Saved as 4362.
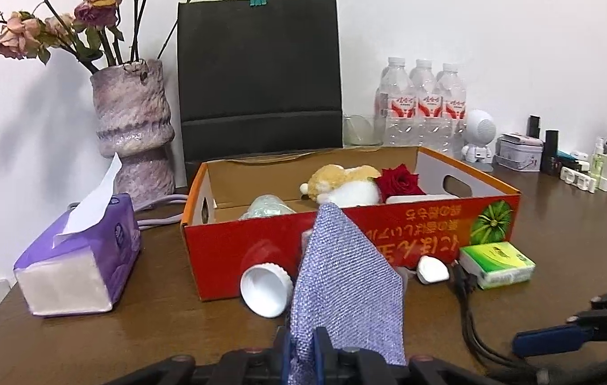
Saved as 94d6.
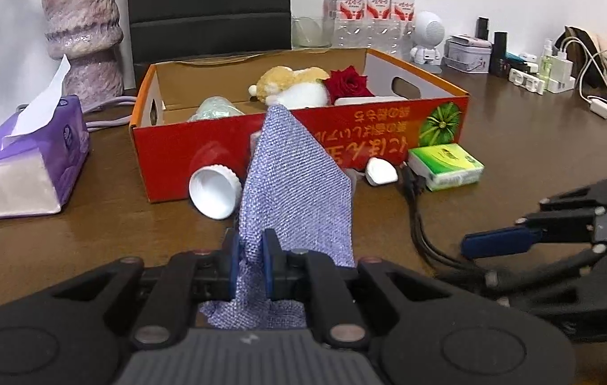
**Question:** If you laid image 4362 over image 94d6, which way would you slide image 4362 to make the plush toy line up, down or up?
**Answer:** up

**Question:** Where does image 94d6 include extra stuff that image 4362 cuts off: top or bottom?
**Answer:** bottom

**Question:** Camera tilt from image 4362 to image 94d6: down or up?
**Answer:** down

